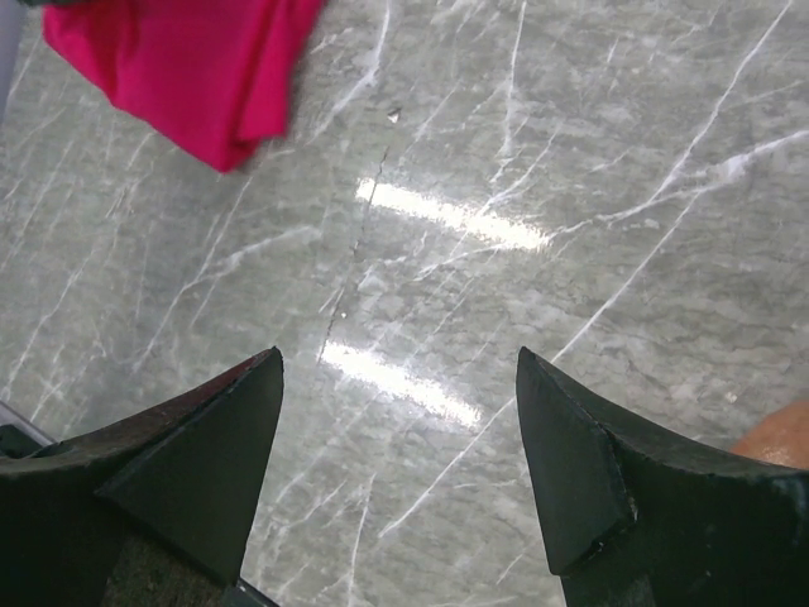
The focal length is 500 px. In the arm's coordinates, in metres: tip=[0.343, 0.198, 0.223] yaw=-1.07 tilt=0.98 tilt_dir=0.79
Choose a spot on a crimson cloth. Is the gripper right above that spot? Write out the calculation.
Crimson cloth: at (200, 68)
Going straight down, the gripper lands at: (530, 340)
Error right in the image ≈ -0.263 m
Error up in the image ≈ 0.225 m
Image right, in the arm's axes = (cos(yaw), sin(yaw)) = (cos(-1.07), sin(-1.07)) = (0.480, -0.877)
Image up, in the arm's axes = (-sin(yaw), cos(yaw)) = (0.877, 0.480)
Move = error right × image right + error up × image up = -0.263 × (0.480, -0.877) + 0.225 × (0.877, 0.480) = (0.071, 0.339) m
New position = tip + move = (0.343, 0.198) + (0.071, 0.339) = (0.414, 0.537) m
Length of the move = √(0.071² + 0.339²) = 0.346 m
Lined up (within 0.02 m)? 0.346 ≥ 0.02, so no
